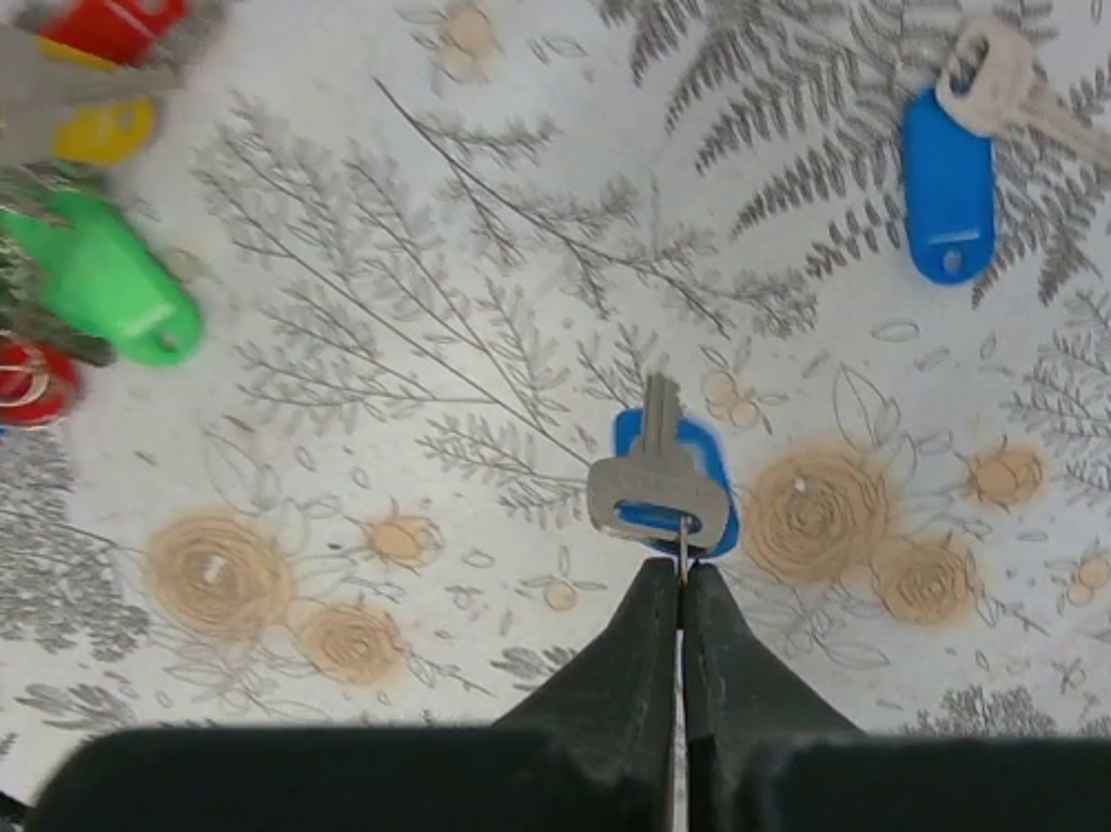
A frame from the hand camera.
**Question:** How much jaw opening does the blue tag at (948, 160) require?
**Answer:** 0.8 inches

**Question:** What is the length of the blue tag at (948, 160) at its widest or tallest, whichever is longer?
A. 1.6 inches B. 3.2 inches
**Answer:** A. 1.6 inches

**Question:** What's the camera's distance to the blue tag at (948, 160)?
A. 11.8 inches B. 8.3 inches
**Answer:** B. 8.3 inches

